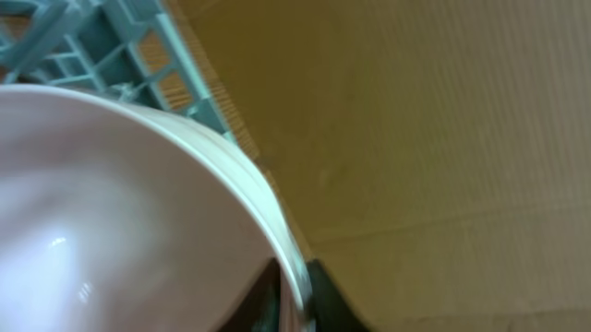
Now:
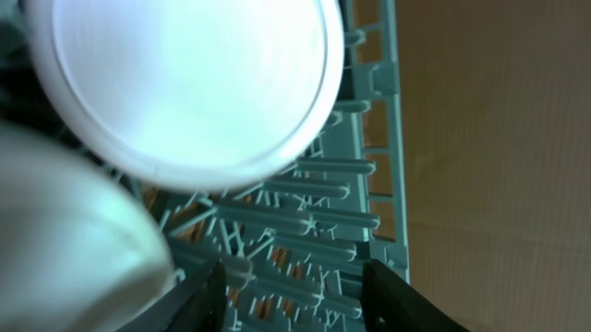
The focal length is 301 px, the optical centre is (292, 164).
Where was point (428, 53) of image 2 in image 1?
[287, 62]
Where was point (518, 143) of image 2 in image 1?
[409, 122]
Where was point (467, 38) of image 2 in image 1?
[315, 34]
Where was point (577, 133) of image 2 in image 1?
[455, 94]
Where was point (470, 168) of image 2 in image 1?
[377, 162]
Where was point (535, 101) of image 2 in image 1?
[404, 76]
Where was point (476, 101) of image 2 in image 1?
[352, 94]
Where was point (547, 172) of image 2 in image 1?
[447, 142]
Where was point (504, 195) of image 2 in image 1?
[420, 178]
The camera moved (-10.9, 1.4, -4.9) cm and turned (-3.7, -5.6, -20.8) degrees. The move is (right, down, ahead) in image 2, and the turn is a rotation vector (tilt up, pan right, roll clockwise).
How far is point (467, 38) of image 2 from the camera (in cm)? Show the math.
Same point in image 1: (315, 34)
Lens distortion: small
Corrected for the turn = (315, 34) rotated by (3.7, 5.6, 20.8) degrees = (396, 31)
Parallax in x = 396 - 467 = -71 px
Pixels from centre = 396 - 292 = 104 px
Depth = (focal length * move right - pixels from centre * move ahead) / parallax = (301 * (-10.9) - 104 * (-4.9)) / (-71) = (-3280.9 - (-509.6)) / (-71) = -2771.3 / (-71) = 39.0 cm
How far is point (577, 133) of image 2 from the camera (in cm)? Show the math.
Same point in image 1: (455, 94)
Lens distortion: small
Corrected for the turn = (455, 94) rotated by (3.7, 5.6, 20.8) degrees = (516, 142)
Parallax in x = 516 - 577 = -61 px
Pixels from centre = 516 - 292 = 224 px
Depth = (focal length * move right - pixels from centre * move ahead) / parallax = (301 * (-10.9) - 224 * (-4.9)) / (-61) = (-3280.9 - (-1097.6)) / (-61) = -2183.3 / (-61) = 35.8 cm
